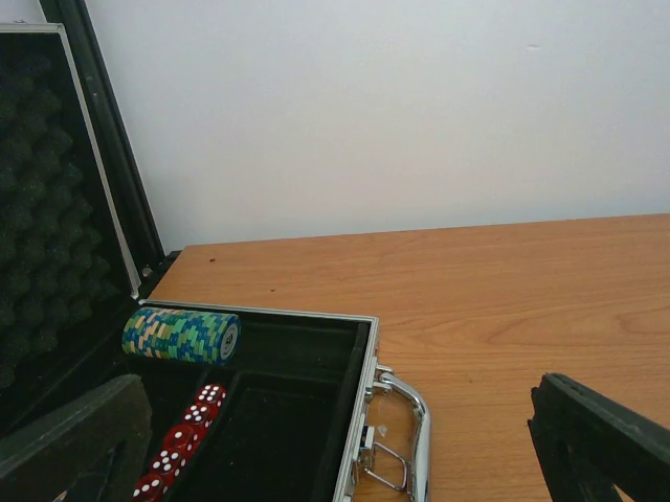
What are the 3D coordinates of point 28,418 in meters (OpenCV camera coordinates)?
(-0.177, 0.098, 0.237)

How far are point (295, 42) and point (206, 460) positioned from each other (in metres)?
0.39

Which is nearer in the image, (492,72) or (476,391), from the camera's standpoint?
(476,391)

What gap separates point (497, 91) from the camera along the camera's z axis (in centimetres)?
43.9

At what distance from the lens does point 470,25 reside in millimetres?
410

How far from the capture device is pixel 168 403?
0.26 metres

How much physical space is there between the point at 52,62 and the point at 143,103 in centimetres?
20.9

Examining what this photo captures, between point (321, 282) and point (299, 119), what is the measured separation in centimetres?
18.7

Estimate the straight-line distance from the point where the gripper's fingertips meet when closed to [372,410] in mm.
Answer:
183

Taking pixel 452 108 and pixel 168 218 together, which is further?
pixel 168 218

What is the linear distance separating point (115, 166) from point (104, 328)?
0.24 metres

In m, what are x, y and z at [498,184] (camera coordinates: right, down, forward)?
(0.201, -0.081, 0.490)

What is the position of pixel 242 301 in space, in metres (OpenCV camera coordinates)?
(-0.086, 0.048, 0.394)

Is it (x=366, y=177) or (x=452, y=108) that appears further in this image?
(x=366, y=177)

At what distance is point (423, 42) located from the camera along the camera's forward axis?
0.42 meters

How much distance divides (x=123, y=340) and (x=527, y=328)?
12.29 inches

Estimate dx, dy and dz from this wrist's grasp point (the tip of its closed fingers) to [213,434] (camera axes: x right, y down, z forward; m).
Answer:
(-0.070, 0.071, 0.141)

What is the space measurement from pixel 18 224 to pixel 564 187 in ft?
1.75

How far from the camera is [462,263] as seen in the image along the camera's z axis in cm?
42.4

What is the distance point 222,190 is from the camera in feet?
1.64

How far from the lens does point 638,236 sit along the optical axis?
0.44 metres

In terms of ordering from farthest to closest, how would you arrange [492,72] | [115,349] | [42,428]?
1. [492,72]
2. [115,349]
3. [42,428]

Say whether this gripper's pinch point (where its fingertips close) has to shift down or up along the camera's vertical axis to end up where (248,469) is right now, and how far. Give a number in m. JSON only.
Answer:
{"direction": "down", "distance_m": 0.079}

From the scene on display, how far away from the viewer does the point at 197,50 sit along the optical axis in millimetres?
426

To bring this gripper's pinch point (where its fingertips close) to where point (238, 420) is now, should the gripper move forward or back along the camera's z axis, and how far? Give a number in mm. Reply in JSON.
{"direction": "forward", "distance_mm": 152}

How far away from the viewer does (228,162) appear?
1.586ft

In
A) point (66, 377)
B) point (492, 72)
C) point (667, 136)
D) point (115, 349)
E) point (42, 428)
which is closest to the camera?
point (42, 428)
